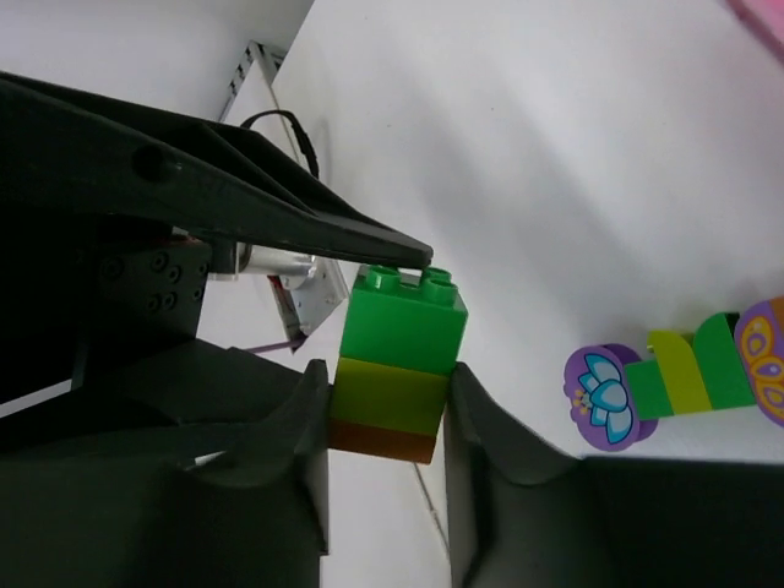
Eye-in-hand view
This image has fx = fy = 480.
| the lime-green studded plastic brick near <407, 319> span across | 3.1 cm. |
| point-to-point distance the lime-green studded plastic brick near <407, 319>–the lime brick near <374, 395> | 2.4 cm. |
